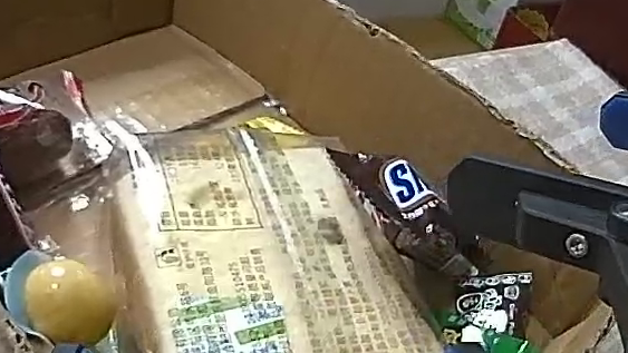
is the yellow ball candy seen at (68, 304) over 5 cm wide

no

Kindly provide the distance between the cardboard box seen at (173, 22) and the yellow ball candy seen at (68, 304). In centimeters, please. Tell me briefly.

Just about 19.9 cm.

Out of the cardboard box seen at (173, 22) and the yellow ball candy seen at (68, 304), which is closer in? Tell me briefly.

Looks like the yellow ball candy.

